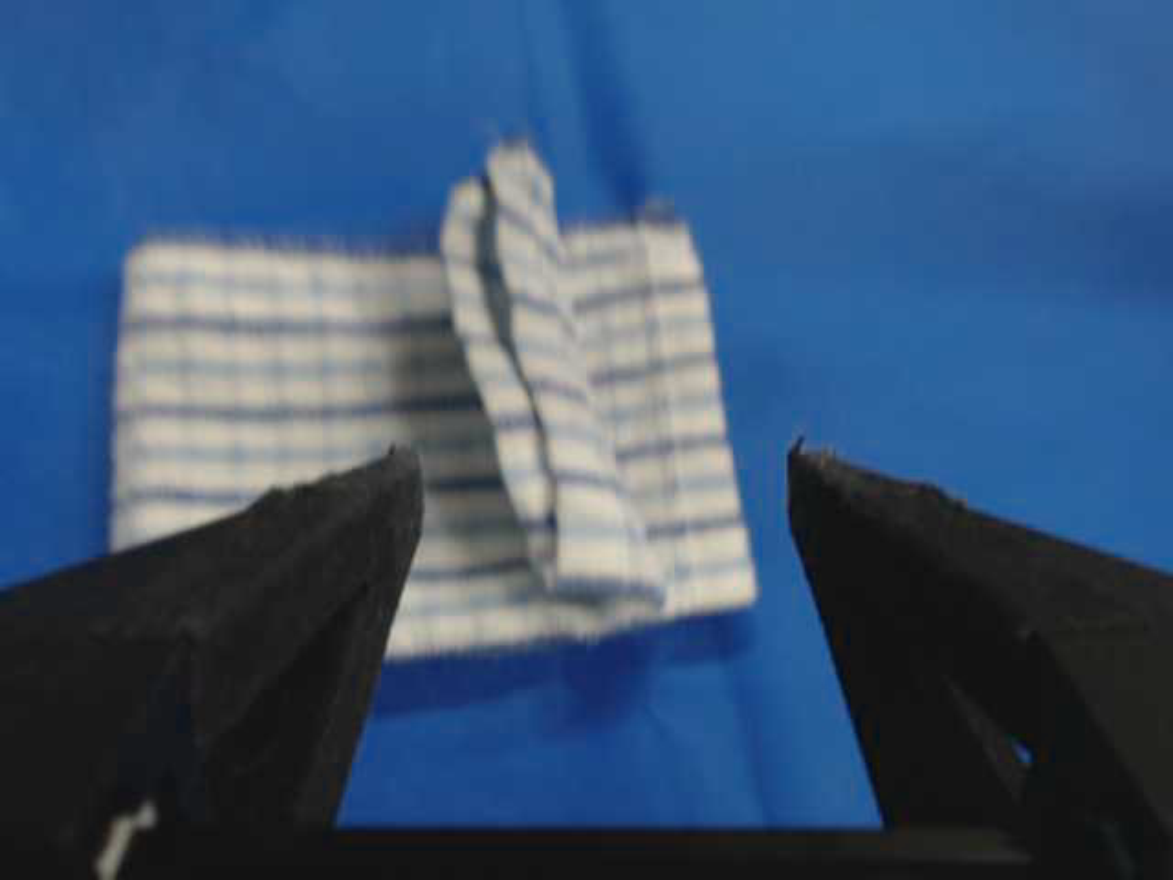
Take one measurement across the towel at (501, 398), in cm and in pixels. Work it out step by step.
Actual size ~ 18.0 cm
Edges: (114, 464), (716, 363)
Apparent size = sqrt((716 - 114)**2 + (464 - 363)**2) = 610 px
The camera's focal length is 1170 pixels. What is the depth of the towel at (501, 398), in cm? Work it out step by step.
Depth = focal length * actual size / apparent size = 1170 * 18.0 / 610 = 34.5 cm
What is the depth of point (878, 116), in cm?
41.1
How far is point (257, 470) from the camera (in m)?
0.342
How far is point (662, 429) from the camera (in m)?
0.347
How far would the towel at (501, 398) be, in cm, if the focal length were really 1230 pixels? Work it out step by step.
Depth = focal length * actual size / apparent size = 1230 * 18.0 / 610 = 36.3 cm
